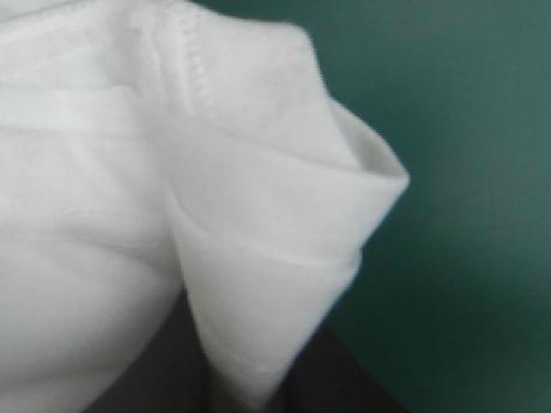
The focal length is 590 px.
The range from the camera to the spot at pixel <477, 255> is 11.9cm.
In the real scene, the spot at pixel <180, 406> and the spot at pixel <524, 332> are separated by 7.5cm, point to point.
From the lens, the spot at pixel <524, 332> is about 12.2cm away.
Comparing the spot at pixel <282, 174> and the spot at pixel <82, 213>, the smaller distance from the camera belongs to the spot at pixel <282, 174>.
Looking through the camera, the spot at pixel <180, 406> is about 7.8cm away.
